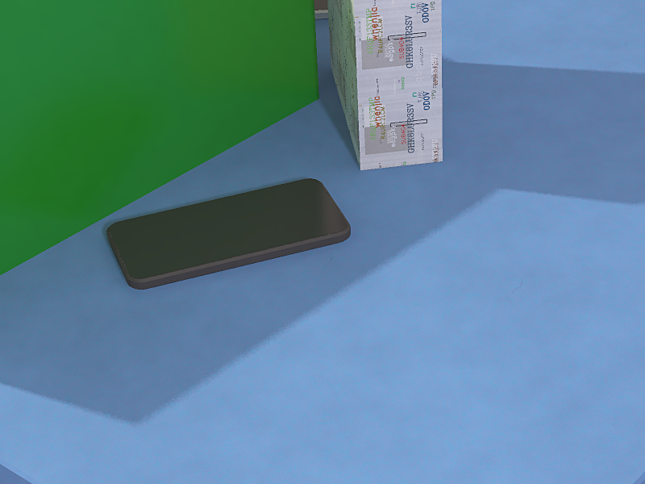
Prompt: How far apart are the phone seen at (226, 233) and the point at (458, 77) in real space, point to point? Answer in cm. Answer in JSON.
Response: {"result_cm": 25.9}

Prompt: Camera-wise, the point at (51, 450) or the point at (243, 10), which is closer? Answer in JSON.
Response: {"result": "point at (51, 450)"}

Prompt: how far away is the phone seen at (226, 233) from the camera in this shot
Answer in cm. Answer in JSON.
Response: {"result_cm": 110.8}

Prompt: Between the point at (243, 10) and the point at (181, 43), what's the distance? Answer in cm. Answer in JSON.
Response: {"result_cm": 5.7}

